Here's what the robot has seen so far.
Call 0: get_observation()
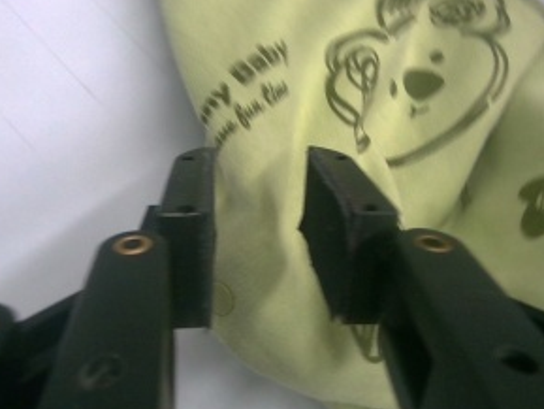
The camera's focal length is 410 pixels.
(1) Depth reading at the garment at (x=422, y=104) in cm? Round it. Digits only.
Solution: 17
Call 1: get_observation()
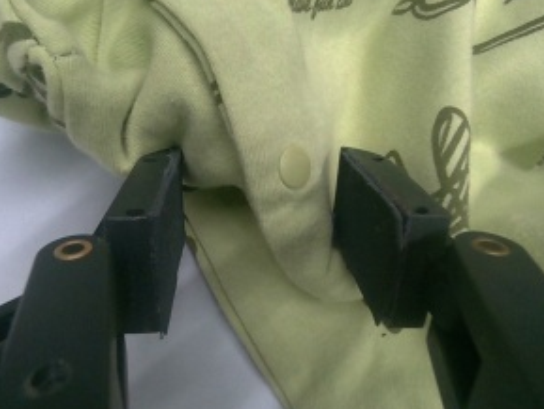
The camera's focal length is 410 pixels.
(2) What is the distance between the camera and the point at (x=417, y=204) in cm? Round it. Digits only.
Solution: 8
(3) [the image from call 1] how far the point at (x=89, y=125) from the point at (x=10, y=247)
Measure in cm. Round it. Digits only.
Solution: 4
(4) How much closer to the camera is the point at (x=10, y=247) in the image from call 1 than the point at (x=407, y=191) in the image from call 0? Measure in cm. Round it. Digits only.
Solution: 6
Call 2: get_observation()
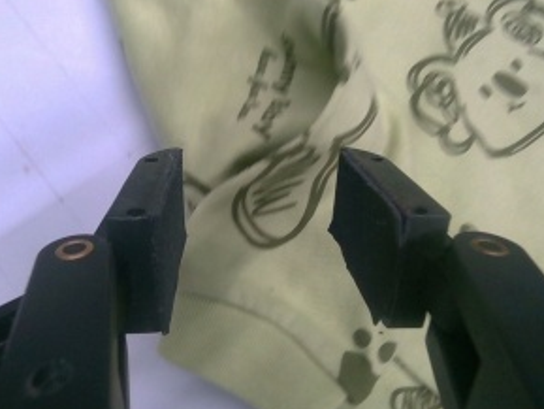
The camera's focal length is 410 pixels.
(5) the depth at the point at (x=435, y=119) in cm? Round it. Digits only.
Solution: 18
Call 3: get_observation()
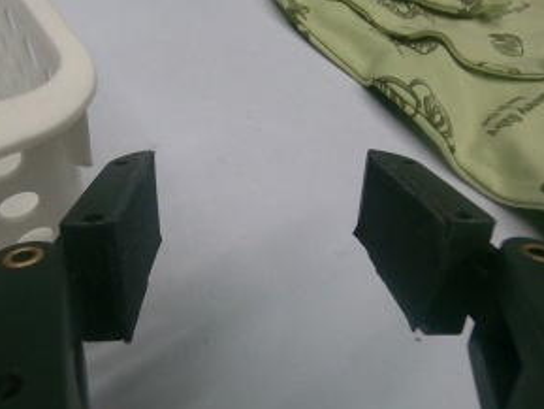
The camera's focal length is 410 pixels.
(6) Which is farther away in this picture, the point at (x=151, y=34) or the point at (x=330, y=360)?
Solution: point at (x=151, y=34)
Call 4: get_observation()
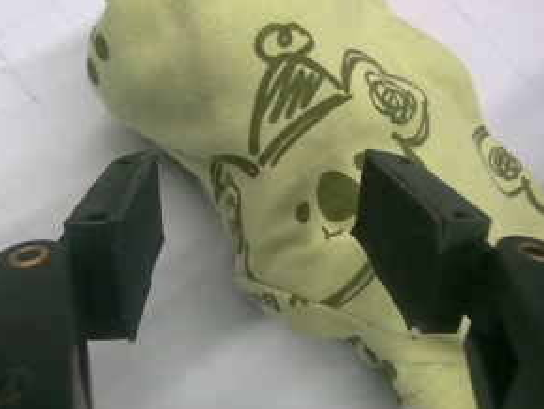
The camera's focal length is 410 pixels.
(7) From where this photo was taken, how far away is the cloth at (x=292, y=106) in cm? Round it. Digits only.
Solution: 11
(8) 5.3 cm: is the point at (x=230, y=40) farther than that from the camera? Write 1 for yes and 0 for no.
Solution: 1
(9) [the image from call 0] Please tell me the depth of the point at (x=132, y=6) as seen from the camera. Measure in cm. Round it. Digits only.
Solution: 18
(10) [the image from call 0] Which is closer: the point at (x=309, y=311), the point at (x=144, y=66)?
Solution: point at (x=309, y=311)
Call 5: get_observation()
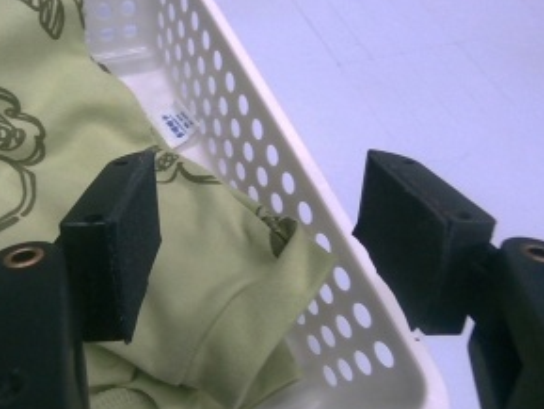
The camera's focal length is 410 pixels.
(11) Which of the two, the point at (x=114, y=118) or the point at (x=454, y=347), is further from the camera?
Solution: point at (x=454, y=347)
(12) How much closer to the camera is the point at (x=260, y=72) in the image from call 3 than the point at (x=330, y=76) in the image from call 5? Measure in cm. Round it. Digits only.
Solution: 8
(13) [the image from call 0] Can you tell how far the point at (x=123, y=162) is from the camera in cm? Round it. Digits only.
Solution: 15
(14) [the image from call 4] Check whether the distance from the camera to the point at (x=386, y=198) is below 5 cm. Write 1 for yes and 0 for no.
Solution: 0
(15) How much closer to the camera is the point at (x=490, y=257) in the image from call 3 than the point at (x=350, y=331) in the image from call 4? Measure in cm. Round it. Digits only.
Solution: 4
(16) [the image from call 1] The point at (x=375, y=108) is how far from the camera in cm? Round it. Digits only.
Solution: 12
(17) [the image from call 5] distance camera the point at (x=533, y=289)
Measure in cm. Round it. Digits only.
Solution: 7
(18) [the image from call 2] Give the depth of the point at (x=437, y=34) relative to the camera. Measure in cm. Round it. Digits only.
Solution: 19
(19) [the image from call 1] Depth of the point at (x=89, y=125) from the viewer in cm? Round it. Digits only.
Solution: 8
